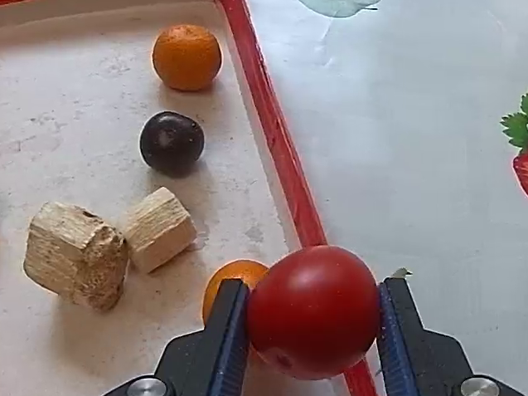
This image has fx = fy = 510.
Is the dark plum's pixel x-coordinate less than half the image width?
Yes
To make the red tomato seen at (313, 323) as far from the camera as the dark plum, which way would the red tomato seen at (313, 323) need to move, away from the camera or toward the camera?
Away from the camera
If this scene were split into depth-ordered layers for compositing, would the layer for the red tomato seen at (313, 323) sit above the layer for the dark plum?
Yes
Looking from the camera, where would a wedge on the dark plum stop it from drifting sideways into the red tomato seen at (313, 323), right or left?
Right
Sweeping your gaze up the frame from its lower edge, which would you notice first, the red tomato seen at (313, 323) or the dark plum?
The red tomato
